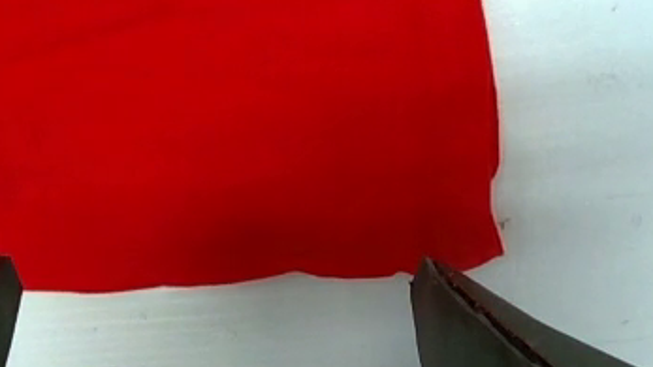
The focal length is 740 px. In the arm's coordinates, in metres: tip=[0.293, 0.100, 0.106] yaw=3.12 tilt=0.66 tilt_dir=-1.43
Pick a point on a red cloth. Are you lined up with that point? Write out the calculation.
Red cloth: pixel (113, 10)
Going straight down, the gripper lands at: (262, 179)
Error right in the picture ≈ -0.047 m
Error up in the picture ≈ 0.053 m
Picture right, in the arm's axes = (cos(yaw), sin(yaw)) = (cos(3.12), sin(3.12)) = (-1.000, 0.022)
Picture up, in the arm's axes = (-sin(yaw), cos(yaw)) = (-0.022, -1.000)
Move = error right · picture right + error up · picture up = -0.047 · (-1.000, 0.022) + 0.053 · (-0.022, -1.000) = (0.046, -0.054) m
New position = tip + move = (0.293, 0.100) + (0.046, -0.054) = (0.339, 0.046) m
Distance to move = √(0.046² + (-0.054)²) = 0.071 m
Lined up (within 0.02 m)? 0.071 ≥ 0.02, so no
